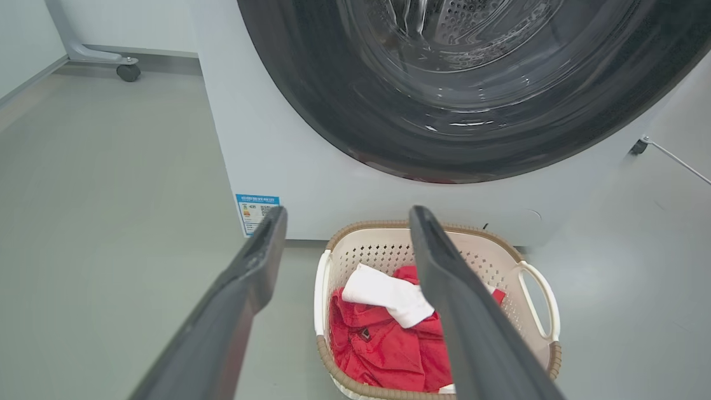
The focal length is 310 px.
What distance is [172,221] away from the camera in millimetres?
626

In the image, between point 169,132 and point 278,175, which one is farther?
point 169,132

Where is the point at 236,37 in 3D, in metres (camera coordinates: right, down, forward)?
(-0.135, -0.185, 0.347)

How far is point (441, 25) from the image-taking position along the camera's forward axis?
1.228 ft

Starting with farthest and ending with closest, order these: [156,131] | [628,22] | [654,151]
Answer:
1. [654,151]
2. [156,131]
3. [628,22]

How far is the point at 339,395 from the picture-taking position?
44.0cm

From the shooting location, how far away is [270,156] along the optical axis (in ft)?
1.521

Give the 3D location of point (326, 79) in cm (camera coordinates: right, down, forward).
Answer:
(-3.4, -14.2, 36.3)

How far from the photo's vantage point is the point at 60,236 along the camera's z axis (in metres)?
0.562

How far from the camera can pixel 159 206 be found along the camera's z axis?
0.651 metres

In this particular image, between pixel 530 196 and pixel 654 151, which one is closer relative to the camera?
pixel 530 196

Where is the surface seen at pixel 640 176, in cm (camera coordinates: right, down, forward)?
(94.8, -7.9, 102.4)

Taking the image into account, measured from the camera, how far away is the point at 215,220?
2.116ft

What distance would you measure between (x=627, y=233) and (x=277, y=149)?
36.39 inches

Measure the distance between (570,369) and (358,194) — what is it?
18.88 inches

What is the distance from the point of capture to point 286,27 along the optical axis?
0.320 metres

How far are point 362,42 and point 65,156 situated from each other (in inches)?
31.70

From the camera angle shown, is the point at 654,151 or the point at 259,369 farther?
the point at 654,151

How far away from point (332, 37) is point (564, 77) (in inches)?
11.30

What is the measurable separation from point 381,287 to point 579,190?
1.231 feet

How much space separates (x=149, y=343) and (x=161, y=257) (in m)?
0.166

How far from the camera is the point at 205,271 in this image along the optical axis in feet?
1.826

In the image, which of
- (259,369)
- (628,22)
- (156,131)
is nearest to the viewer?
(628,22)
